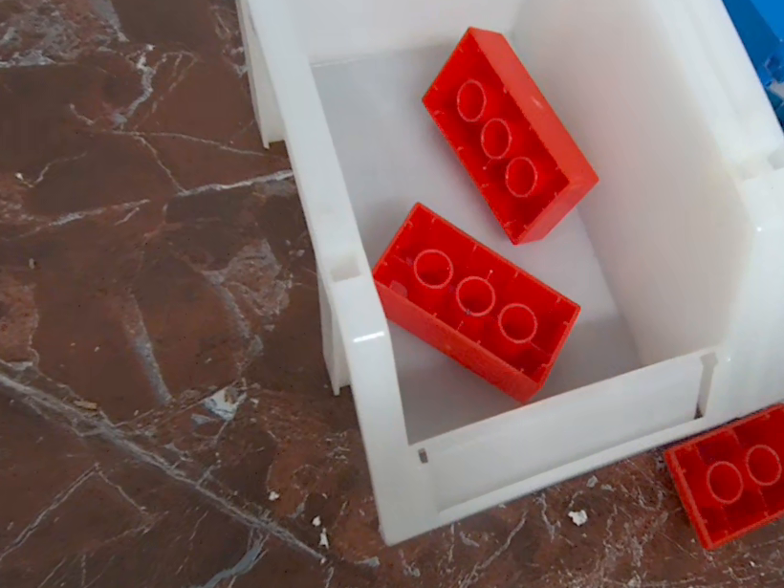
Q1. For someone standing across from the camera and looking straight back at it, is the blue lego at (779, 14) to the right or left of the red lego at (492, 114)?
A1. Left

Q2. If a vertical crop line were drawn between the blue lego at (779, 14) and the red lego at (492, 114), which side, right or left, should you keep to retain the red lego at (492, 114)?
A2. Left

